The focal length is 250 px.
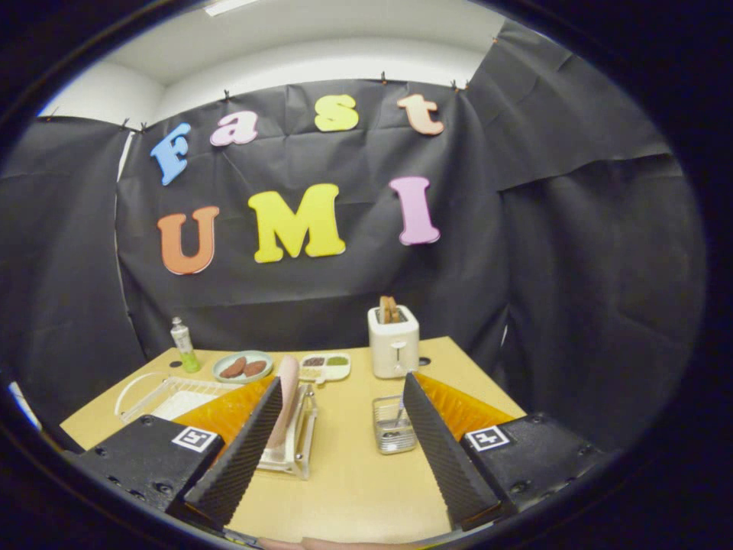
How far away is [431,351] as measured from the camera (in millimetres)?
727

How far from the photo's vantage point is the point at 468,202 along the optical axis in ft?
3.027

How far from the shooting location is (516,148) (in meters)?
0.705

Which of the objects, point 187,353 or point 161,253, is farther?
point 161,253

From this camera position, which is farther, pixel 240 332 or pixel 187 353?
pixel 240 332

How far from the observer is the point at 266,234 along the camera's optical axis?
857 millimetres

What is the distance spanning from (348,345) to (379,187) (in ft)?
2.333

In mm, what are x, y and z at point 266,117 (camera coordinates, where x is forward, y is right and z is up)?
(800, -418, 811)

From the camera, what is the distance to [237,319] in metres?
0.858

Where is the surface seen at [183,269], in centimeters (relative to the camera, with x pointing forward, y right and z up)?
(80.3, -74.2, 3.3)

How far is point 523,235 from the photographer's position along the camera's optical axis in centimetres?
81.9

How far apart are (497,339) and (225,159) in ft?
4.903

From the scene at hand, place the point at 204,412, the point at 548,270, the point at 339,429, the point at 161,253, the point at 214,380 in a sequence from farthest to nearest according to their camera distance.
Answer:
1. the point at 161,253
2. the point at 548,270
3. the point at 214,380
4. the point at 339,429
5. the point at 204,412

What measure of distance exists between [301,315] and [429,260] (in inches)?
21.34

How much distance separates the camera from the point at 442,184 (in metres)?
0.893

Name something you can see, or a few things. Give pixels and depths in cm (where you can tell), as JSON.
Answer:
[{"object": "white toaster", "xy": [393, 341], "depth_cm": 59.5}, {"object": "pink plate", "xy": [285, 401]}, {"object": "green bottle", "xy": [184, 347], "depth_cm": 57.1}, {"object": "small divided tray", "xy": [325, 367], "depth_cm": 64.5}, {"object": "white wire tray", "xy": [156, 393]}, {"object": "small wire basket", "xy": [394, 428]}]

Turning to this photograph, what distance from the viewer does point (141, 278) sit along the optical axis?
732 millimetres

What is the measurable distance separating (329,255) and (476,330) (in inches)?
27.80
